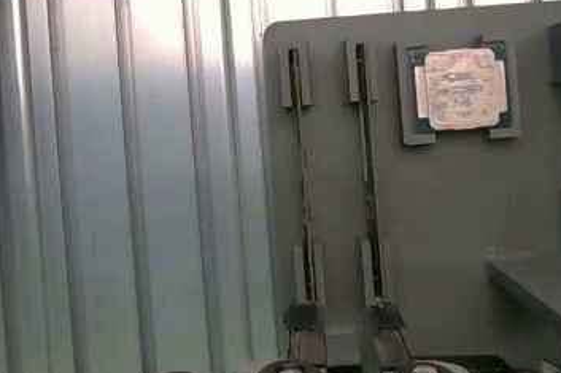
(1) Is the 8 centimetres opening of the gripper too small for the square silver processor chip seen at (466, 80)?
Solution: no
(2) answer left or right: which way must the square silver processor chip seen at (466, 80) move to be horizontally centred in the image?
Solution: left
